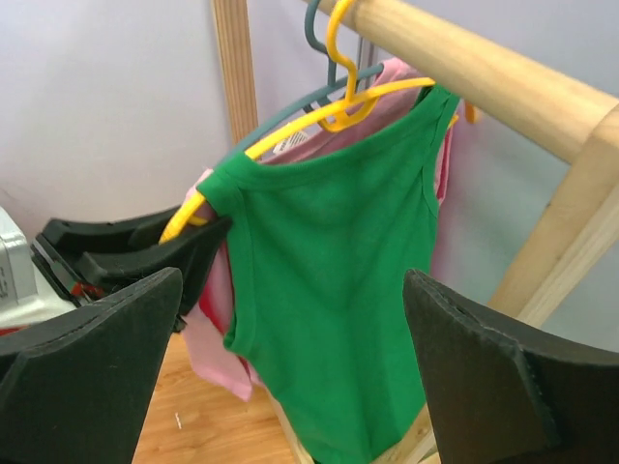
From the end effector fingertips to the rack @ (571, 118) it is 12.7 cm.
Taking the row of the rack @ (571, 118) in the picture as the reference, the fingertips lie below it.
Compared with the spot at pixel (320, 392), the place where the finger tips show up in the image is higher.
